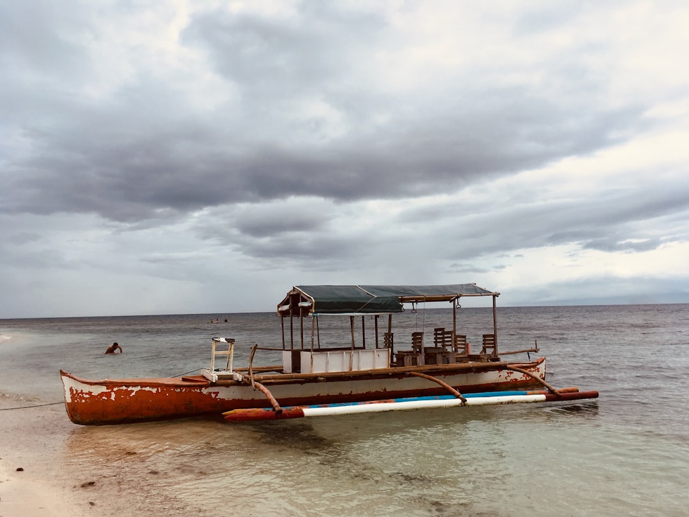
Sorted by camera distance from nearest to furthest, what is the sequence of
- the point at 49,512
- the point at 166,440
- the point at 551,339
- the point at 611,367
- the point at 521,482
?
the point at 49,512, the point at 521,482, the point at 166,440, the point at 611,367, the point at 551,339

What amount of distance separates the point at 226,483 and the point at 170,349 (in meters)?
38.4

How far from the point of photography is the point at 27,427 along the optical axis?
535 inches

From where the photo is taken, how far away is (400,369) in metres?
14.8

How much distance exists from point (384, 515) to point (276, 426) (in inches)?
255

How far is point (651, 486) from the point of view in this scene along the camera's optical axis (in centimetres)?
934

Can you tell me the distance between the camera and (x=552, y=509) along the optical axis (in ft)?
26.7

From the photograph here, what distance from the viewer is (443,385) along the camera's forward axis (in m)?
14.8

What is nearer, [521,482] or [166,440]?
[521,482]

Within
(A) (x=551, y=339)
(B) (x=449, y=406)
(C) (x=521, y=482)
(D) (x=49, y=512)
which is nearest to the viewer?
(D) (x=49, y=512)

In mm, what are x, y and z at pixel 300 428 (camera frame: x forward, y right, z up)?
(13445, -1220, -4677)

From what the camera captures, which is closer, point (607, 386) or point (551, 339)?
point (607, 386)

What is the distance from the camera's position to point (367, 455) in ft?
35.8

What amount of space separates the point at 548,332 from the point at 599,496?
5403 centimetres

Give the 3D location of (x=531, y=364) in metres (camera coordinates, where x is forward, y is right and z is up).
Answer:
(18.23, 6.98, -3.94)

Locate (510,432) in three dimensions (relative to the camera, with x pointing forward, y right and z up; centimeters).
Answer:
(1308, 445, -465)

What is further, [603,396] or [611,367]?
[611,367]

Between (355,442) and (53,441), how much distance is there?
7.40m

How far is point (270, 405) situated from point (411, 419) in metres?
4.16

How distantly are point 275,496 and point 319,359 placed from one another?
6342 mm

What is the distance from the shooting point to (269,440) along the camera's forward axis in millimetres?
12188

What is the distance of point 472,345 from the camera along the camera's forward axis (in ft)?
154

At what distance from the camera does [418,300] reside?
53.6 ft
